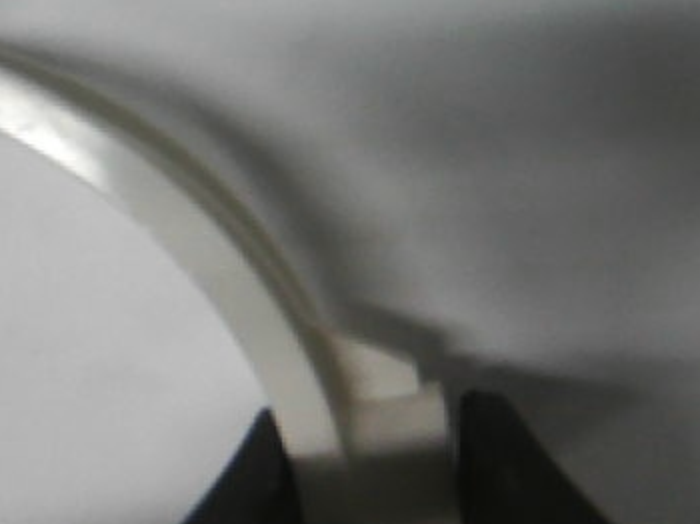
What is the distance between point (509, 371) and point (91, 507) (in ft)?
0.196

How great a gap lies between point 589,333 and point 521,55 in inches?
1.47

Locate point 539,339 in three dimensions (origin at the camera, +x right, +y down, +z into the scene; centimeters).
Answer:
(2.5, 1.0, 13.0)

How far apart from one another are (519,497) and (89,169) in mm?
53

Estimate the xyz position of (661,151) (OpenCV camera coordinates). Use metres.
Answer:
(0.040, -0.014, 0.126)

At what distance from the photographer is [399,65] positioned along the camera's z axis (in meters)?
0.127

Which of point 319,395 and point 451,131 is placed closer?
point 319,395

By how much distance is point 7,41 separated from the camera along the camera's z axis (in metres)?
0.131

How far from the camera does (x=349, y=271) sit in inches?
5.15

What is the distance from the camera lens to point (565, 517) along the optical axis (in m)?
0.086

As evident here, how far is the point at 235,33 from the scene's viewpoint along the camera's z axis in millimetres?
129

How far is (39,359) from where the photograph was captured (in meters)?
0.136

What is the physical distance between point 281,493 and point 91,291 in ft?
0.174

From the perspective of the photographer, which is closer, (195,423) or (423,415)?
(423,415)

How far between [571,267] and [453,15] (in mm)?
36

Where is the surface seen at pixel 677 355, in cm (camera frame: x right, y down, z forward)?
(4.3, 1.2, 12.8)

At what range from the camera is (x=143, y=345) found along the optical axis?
0.442ft

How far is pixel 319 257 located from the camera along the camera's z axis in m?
0.131

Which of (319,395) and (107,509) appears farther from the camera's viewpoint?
(107,509)

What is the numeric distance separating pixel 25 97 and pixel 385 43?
48 mm

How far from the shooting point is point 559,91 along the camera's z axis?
12.6cm
